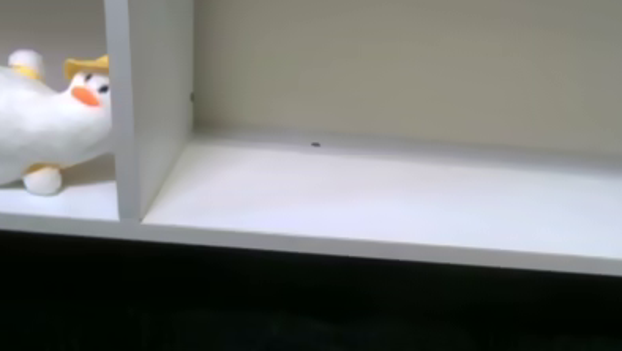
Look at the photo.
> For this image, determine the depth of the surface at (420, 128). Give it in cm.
Roughly 52.5 cm
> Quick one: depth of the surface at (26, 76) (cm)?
Roughly 37.2 cm
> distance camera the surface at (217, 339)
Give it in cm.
Roughly 37.6 cm
